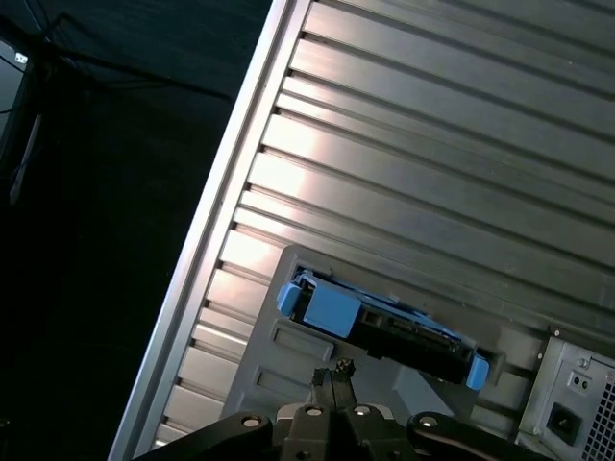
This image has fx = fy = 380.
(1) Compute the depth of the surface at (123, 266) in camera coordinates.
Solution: 118.0 cm.
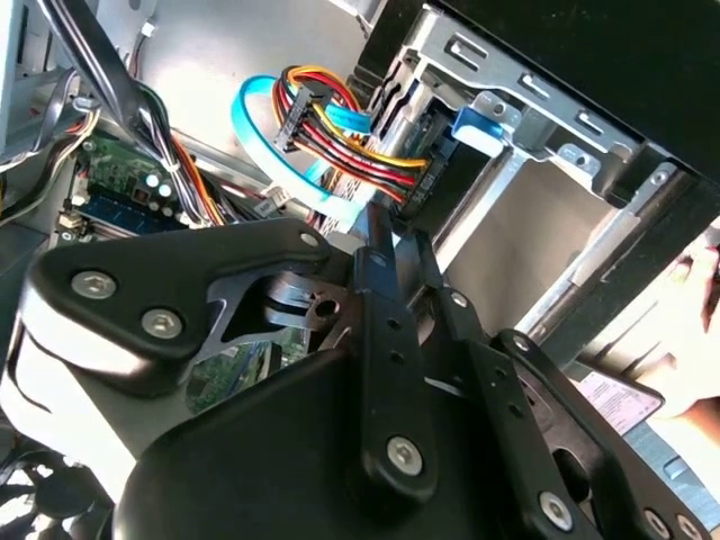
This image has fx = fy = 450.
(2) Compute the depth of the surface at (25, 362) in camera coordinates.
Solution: 7.4 cm.
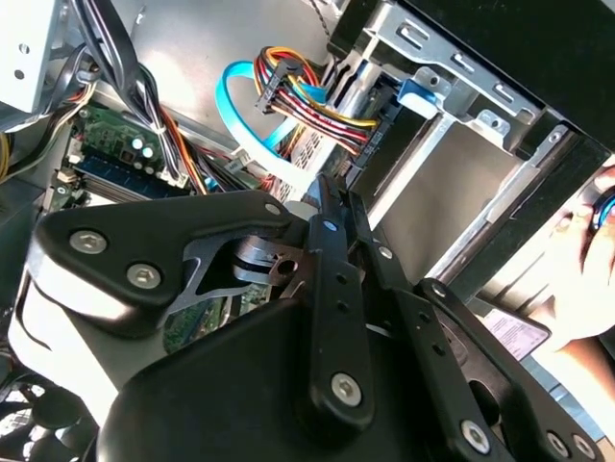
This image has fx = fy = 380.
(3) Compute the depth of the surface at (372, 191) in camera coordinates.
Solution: 18.7 cm.
